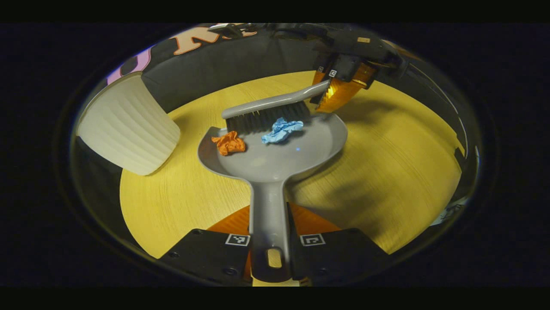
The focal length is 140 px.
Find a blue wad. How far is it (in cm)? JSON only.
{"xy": [281, 130], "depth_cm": 20.4}
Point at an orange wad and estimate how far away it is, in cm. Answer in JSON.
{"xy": [229, 143], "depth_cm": 21.5}
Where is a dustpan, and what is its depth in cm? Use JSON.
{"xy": [275, 150], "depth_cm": 21.2}
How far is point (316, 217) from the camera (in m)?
0.104
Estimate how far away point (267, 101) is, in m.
0.186
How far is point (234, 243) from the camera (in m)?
0.067
